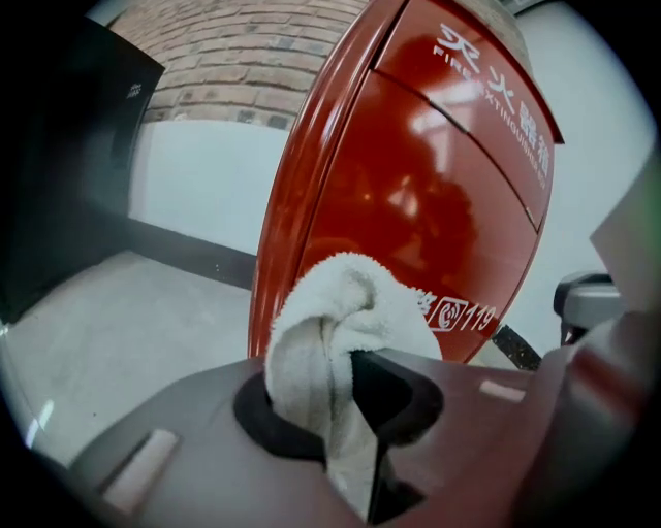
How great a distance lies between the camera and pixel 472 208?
0.306 ft

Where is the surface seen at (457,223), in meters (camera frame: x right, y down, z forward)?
(0.092, -0.031, 0.096)

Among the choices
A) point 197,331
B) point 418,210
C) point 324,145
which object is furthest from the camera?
point 197,331

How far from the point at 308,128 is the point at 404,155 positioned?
56mm

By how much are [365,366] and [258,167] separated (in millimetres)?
369

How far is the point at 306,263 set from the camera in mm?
91

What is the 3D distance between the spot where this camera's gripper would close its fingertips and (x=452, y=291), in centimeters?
10.4

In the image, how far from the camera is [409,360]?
0.068 meters

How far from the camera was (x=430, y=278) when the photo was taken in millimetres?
109

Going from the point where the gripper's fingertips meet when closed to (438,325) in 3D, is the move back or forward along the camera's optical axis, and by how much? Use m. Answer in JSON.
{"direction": "forward", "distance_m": 0.021}

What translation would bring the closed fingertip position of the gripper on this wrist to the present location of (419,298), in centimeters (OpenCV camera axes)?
(6.2, -2.7, 0.4)

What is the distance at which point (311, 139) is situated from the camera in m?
0.067

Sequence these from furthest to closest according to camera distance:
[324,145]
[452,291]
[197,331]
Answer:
[197,331], [452,291], [324,145]

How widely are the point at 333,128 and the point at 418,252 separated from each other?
0.303 feet

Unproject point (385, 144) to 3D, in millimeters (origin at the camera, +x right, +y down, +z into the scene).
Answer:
(30, -68, 73)

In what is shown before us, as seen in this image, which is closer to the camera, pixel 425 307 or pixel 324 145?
pixel 324 145

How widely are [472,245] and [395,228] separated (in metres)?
0.080

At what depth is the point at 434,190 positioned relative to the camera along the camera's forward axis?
0.085 m

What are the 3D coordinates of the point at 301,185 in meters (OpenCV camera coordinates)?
(-0.016, -0.042, 0.075)

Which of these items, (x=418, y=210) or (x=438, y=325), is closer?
(x=418, y=210)

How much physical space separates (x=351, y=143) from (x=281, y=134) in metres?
0.303

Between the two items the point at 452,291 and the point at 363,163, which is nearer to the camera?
the point at 363,163

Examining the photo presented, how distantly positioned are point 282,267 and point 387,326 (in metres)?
0.072

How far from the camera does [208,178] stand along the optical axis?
0.257 meters

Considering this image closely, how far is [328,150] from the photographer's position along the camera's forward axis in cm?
7.0

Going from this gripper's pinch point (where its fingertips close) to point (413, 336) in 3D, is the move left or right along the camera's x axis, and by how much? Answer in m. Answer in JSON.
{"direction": "right", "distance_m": 0.049}

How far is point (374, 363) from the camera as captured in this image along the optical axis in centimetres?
7.4
